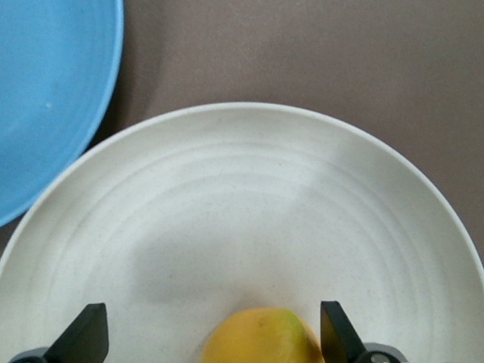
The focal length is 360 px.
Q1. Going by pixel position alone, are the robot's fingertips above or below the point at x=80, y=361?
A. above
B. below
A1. A. above

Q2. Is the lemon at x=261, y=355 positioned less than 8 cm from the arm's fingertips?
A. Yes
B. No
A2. A. Yes

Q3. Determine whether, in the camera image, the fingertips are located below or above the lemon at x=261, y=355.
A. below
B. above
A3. B. above

